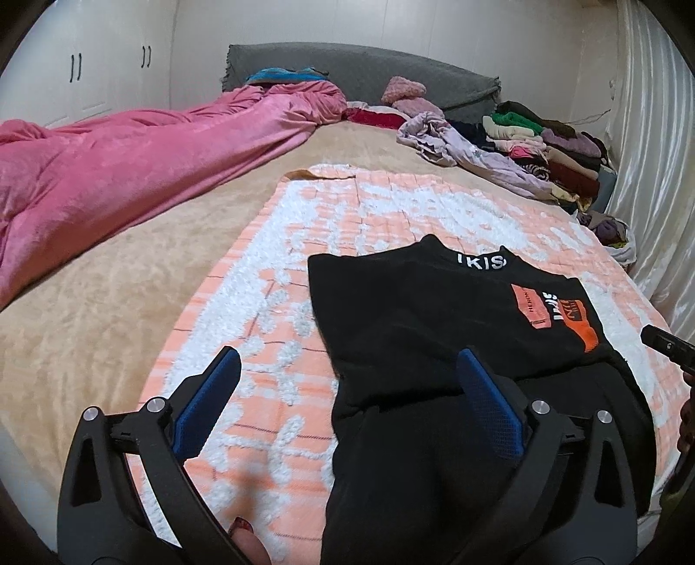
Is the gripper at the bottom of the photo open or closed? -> The gripper is open, with its two jaws spread apart.
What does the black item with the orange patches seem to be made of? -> It seems to be made of soft fabric.
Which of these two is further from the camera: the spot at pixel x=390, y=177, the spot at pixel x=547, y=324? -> spot at pixel x=390, y=177
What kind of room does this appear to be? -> It appears to be a bedroom.
